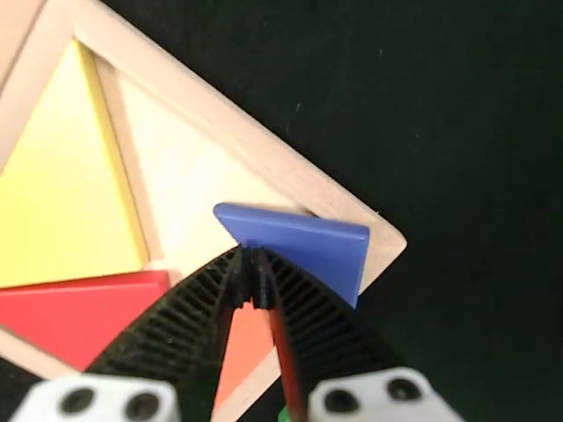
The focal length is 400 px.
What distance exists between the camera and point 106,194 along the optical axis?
13.1 centimetres

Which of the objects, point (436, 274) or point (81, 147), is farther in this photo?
point (436, 274)

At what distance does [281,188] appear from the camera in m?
0.13

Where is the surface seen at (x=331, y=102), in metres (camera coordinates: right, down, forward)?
(0.017, -0.033, 0.127)

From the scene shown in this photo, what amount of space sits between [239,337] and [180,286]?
0.178 ft

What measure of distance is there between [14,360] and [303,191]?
12.8 centimetres

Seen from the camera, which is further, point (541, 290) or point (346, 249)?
point (541, 290)

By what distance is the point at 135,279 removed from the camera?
143mm

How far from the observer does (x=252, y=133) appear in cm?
12.7

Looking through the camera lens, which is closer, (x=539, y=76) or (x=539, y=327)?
(x=539, y=76)

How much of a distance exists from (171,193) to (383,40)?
0.08 m

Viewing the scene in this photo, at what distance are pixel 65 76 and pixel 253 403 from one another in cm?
14.0

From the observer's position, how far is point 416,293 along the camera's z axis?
15.1cm

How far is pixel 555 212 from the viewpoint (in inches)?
5.56

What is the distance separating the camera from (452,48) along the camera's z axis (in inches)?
4.82

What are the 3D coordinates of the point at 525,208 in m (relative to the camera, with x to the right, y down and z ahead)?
(0.087, 0.001, 0.140)

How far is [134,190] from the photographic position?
13.4 cm

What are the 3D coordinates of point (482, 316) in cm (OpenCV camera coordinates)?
(8.0, 4.3, 15.5)

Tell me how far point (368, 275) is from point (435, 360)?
52 mm

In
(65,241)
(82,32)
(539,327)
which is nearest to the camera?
(82,32)

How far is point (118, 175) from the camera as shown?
0.13 metres

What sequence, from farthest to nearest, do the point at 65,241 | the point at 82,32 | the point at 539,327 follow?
the point at 539,327 → the point at 65,241 → the point at 82,32

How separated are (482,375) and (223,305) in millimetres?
123
